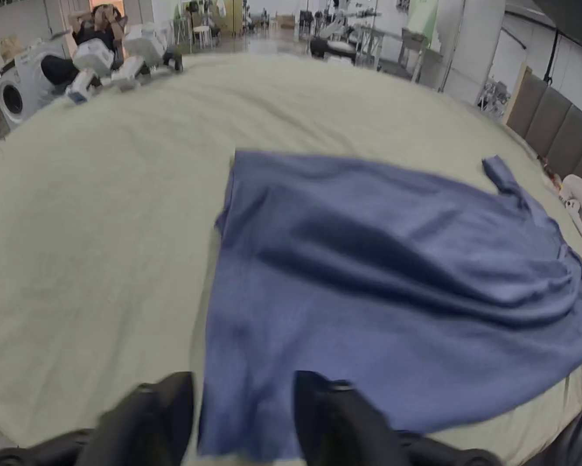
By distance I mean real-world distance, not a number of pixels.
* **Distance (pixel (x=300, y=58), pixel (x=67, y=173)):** 88.9 centimeters.
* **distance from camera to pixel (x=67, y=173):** 23.9 centimeters.
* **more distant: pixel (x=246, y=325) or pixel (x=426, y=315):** Pixel (x=426, y=315).
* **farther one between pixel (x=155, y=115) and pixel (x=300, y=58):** Pixel (x=300, y=58).
